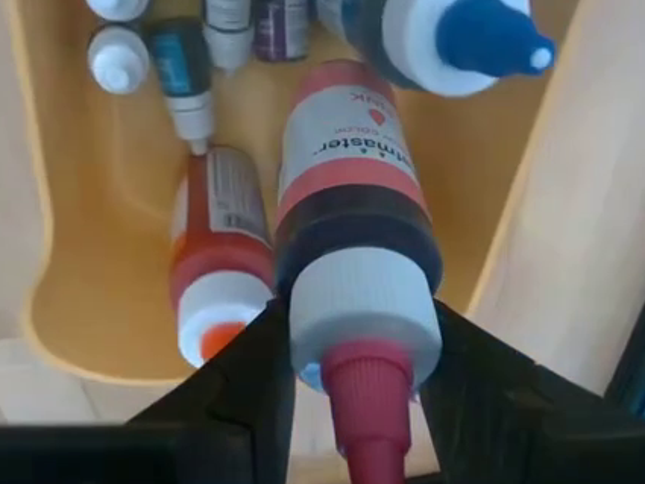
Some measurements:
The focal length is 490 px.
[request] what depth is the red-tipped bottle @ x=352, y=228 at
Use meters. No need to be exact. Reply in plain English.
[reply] The depth is 0.09 meters.
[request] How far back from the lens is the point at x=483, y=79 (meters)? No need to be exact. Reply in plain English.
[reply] Somewhere near 0.11 meters.
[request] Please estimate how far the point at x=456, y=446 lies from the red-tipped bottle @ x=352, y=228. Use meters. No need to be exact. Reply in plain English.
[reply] Best guess: 0.04 meters.
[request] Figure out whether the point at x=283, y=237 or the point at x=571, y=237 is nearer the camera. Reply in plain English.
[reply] The point at x=283, y=237, I think.
